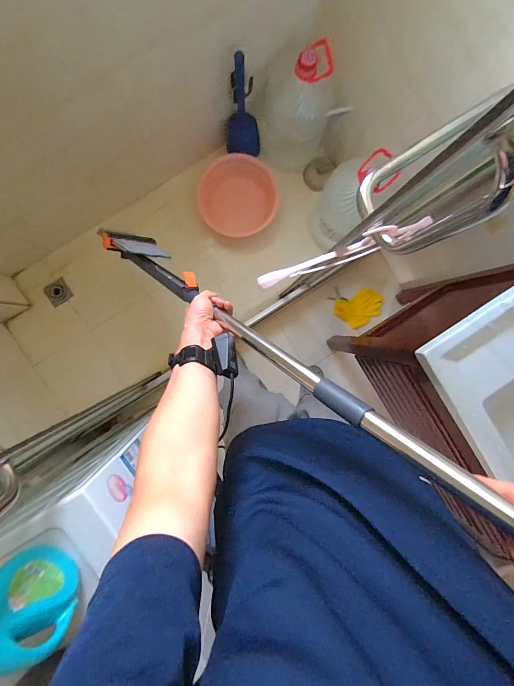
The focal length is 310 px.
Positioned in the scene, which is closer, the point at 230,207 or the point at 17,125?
the point at 17,125

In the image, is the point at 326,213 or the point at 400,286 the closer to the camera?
the point at 326,213

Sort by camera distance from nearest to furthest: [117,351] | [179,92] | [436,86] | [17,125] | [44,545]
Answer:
[44,545] → [436,86] → [17,125] → [179,92] → [117,351]

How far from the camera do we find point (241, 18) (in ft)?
3.343

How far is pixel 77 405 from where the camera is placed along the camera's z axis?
4.828 ft

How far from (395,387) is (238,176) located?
1084 mm

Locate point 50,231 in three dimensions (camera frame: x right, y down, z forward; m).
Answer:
(-0.855, -0.461, 1.292)

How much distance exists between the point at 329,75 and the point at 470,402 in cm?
107.0

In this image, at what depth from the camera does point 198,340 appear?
513mm

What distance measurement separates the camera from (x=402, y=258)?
1.344 m

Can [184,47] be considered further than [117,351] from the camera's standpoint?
No

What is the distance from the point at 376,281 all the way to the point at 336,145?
0.596m

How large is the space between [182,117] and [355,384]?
1.329m

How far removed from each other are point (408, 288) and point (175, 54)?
1.245 metres

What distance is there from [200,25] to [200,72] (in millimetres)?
118

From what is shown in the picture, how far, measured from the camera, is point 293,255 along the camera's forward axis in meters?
1.540

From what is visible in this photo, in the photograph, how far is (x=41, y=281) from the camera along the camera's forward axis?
4.401 ft

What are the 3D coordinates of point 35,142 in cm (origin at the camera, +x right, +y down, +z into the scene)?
(-74.1, -66.9, 104.5)

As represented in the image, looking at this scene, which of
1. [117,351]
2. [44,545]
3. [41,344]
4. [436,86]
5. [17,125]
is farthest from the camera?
[117,351]

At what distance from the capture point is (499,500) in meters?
0.252

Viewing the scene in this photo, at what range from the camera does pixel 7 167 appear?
1053mm

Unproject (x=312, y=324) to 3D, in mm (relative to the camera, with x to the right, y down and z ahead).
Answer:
(270, -91, 1517)

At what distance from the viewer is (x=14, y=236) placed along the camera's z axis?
120.4 cm
